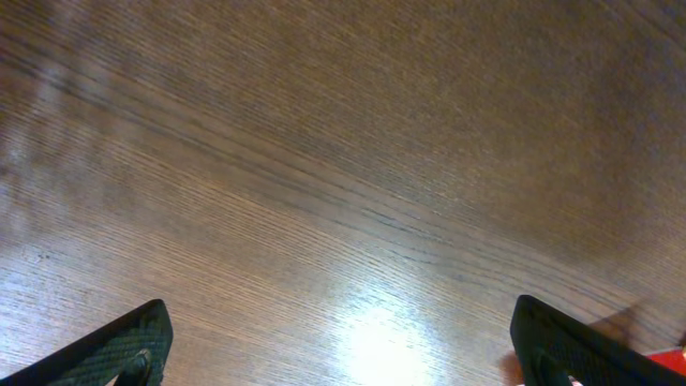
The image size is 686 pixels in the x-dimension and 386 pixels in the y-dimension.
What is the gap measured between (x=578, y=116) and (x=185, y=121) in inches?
8.50

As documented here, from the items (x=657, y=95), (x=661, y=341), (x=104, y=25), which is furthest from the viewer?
(x=661, y=341)

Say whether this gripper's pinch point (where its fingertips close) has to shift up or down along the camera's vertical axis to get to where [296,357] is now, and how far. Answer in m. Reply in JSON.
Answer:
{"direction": "down", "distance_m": 0.080}

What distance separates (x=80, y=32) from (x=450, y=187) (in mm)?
203

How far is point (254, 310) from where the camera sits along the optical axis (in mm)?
223

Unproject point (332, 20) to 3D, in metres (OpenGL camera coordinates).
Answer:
(-0.006, 0.084, -0.168)

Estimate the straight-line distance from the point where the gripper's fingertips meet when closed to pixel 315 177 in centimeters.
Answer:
11.0

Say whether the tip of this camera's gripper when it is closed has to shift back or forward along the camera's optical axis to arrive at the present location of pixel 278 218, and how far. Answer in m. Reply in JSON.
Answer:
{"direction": "forward", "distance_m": 0.107}

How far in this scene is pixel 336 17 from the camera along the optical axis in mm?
168

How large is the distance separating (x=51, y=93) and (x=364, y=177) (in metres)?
0.162

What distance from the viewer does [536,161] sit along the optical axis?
204mm

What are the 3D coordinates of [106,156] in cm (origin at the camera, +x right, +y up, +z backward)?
(-12.4, 2.0, -18.0)

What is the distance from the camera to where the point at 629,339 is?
0.868 feet

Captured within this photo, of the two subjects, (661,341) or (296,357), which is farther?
(661,341)

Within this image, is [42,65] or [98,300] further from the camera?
[98,300]

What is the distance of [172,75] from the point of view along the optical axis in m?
0.170

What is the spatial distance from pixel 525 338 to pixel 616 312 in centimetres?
23.1

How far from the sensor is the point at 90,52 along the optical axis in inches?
6.42

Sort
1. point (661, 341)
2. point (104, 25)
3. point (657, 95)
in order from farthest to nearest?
1. point (661, 341)
2. point (657, 95)
3. point (104, 25)

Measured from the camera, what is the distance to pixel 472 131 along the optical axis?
0.638ft

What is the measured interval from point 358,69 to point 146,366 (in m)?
0.151

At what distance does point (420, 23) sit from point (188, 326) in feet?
0.740

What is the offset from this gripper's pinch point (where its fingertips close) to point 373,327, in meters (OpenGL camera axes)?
(0.021, -0.057, -0.142)

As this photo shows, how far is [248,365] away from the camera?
23.9 cm

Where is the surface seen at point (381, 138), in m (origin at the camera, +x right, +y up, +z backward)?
(0.020, 0.030, -0.191)

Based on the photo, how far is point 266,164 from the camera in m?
0.190
